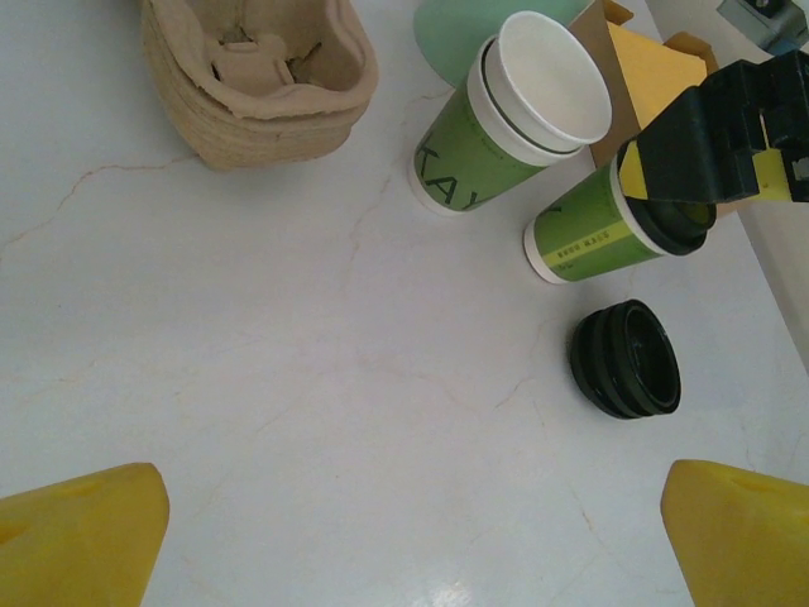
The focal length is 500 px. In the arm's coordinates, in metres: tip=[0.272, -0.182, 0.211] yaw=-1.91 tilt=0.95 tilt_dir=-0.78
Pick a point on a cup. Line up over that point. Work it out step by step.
Cup: at (532, 101)
Spot straight below the gripper: (220, 496)
Gap right in the picture ≈ 0.124 m
Gap up in the picture ≈ 0.210 m
Picture right, in the arm's axes = (cos(yaw), sin(yaw)) = (cos(-1.91), sin(-1.91)) = (-0.333, -0.943)
Picture up, in the arm's axes = (-sin(yaw), cos(yaw)) = (0.943, -0.333)
Move = gap right * picture right + gap up * picture up = 0.124 * (-0.333, -0.943) + 0.210 * (0.943, -0.333) = (0.157, -0.187) m
New position = tip + move = (0.272, -0.182) + (0.157, -0.187) = (0.429, -0.369) m
Length of the move = sqrt(0.157^2 + (-0.187)^2) = 0.244 m
Lined up before moving (within 0.02 m)? 0.244 >= 0.02, so no
